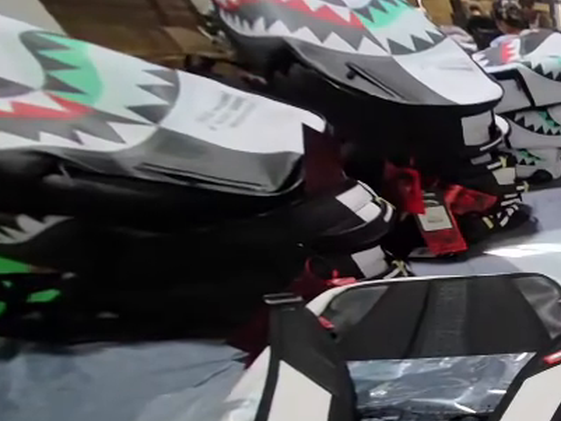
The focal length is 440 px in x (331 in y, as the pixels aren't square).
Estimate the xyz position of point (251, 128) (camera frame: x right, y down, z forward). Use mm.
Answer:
(-47, -166, 976)

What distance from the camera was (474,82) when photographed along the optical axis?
100.0cm

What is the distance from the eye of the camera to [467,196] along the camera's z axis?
100.8cm

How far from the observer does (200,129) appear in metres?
1.00

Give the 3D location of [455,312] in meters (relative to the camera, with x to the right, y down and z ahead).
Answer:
(0.131, 0.134, 0.558)

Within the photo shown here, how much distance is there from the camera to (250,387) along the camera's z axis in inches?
21.33

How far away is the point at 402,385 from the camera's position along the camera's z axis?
468 mm

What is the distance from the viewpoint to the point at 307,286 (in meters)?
0.80

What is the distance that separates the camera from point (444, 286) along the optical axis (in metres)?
0.61

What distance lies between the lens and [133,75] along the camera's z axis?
101.8 centimetres

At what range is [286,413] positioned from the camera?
1.497ft
